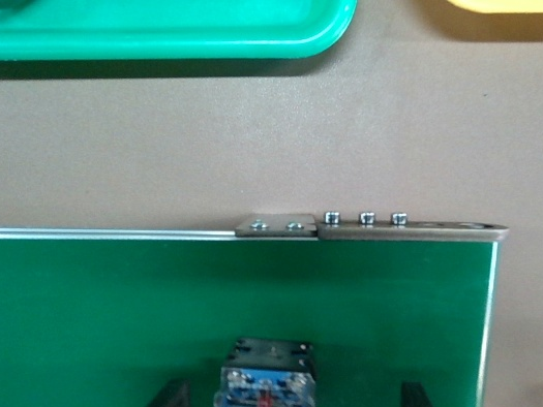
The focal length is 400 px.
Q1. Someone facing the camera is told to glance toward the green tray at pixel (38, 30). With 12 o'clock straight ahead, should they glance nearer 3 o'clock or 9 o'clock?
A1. 3 o'clock

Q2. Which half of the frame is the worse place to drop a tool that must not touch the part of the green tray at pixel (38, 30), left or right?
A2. Left

